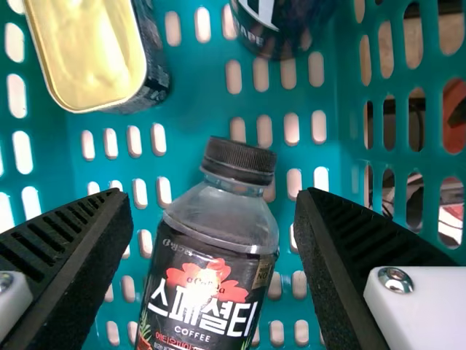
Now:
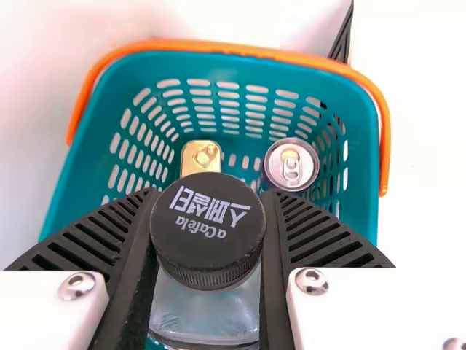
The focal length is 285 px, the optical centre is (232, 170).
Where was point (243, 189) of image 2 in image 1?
moved
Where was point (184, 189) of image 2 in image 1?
moved
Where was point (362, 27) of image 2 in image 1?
out of view
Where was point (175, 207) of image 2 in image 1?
moved
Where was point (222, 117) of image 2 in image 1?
out of view
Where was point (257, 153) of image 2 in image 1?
out of view
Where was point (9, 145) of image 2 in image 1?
out of view
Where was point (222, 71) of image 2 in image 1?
out of view
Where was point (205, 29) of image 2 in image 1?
out of view
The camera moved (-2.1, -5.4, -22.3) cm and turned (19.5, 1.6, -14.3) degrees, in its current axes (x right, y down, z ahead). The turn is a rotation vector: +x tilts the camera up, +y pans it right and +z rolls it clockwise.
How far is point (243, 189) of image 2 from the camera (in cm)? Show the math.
Match in image 1: it moved, so can't triangulate
Depth ≈ 10.4 cm
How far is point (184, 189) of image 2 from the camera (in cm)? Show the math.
Match in image 1: it moved, so can't triangulate
Depth ≈ 10.4 cm
